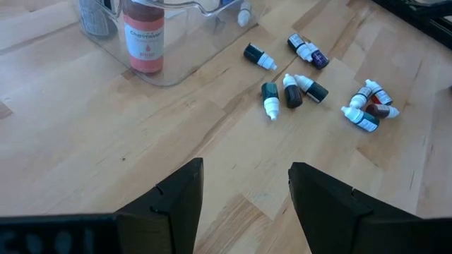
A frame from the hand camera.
What distance along the pointing axis separates the jaws from the pink-labelled bottle at (143, 16)? (in mm)
=> Approximately 122 mm.
From the wrist camera view, is the pink-labelled bottle at (143, 16) on the gripper's left side? Write 1 for yes and 0 for no.
=> 1
